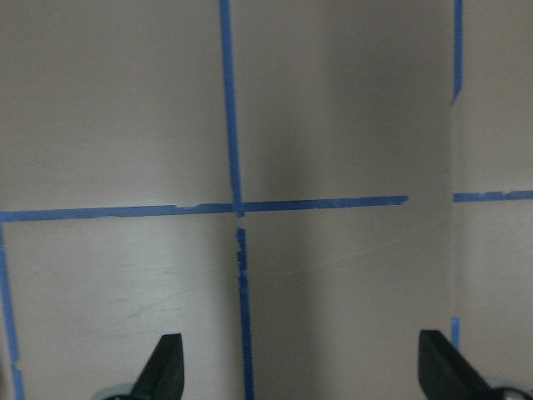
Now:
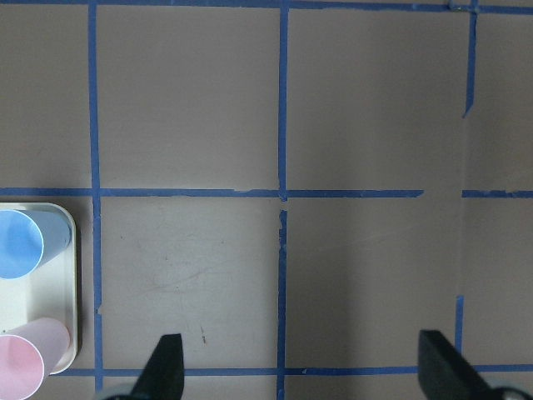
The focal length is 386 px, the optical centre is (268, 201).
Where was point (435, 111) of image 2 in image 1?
[420, 99]
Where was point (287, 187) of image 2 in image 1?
[244, 200]
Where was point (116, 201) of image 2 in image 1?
[26, 228]
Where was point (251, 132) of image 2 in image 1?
[194, 134]
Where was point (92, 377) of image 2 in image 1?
out of view
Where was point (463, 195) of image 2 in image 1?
[455, 199]
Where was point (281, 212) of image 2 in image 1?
[238, 230]
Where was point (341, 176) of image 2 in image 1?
[310, 183]
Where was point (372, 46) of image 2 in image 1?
[341, 20]
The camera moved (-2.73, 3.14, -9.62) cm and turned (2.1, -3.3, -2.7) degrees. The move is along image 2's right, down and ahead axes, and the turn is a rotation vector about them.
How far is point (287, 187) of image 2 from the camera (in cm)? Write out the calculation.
In image 1: (244, 200)
Lens distortion: small
With the camera's turn undone = (244, 200) rotated by (-2.1, 3.3, 2.7) degrees = (266, 214)
Disparity in y = 214 - 187 = 27 px
Pixels from centre = 214 - 201 = 13 px
Depth = (focal length * move down - pixels from centre * move ahead) / disparity = (386 * 3.14 - 13 * (-9.62)) / 27 = (1212.04 - (-125.06)) / 27 = 1337.1 / 27 = 49.5 cm
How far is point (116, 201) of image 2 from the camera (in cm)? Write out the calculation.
In image 1: (26, 228)
Lens distortion: small
With the camera's turn undone = (26, 228) rotated by (-2.1, 3.3, 2.7) degrees = (54, 231)
Disparity in x = 54 - 116 = -62 px
Pixels from centre = 54 - 268 = -214 px
Depth = (focal length * move right - pixels from centre * move ahead) / disparity = (386 * (-2.73) - (-214) * (-9.62)) / (-62) = (-1053.78 - 2058.68) / (-62) = -3112.46 / (-62) = 50.2 cm
